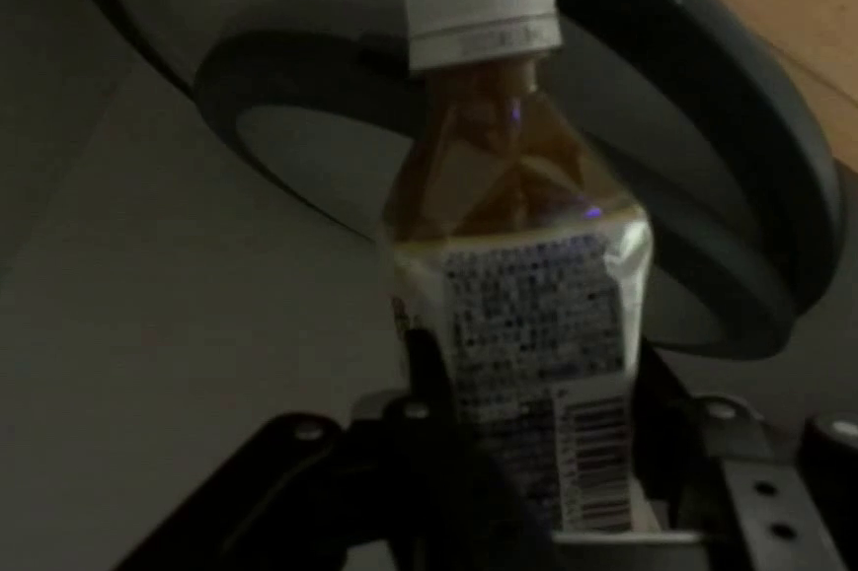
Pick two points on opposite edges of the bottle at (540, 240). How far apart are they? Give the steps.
Physical span: about 5.2 cm
Edge pixels: (383, 239), (652, 241)
Apparent span = sqrt((652 - 383)^2 + (241 - 239)^2) = 269 px
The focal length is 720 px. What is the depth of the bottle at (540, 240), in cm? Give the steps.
Depth = focal length * physical span / apparent span = 720 * 5.2 / 269 = 13.9 cm
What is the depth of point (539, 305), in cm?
13.7
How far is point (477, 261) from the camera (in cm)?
13.5
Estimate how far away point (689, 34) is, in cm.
15.8
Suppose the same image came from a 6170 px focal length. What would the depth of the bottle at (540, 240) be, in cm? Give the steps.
Depth = focal length * physical span / apparent span = 6170 * 5.2 / 269 = 119.3 cm
